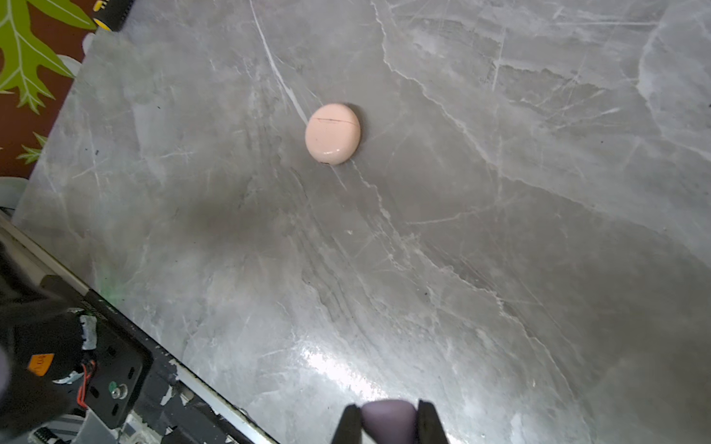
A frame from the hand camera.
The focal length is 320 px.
How much distance separates the camera from the spot at pixel (578, 165)?
Options: 3.2 inches | 8.4 inches | 5.2 inches | 2.0 inches

8.4 inches

The spot at pixel (585, 295) from the pink case at (333, 132), distance?
Options: 8.5 inches | 5.8 inches

8.5 inches

Which has the larger depth value, the spot at pixel (211, 95) or the spot at pixel (355, 259)?
Options: the spot at pixel (211, 95) | the spot at pixel (355, 259)

the spot at pixel (211, 95)

Tell me the distance between the camera and the pink case at (333, 132).
Options: 20.5 inches | 10.9 inches

10.9 inches

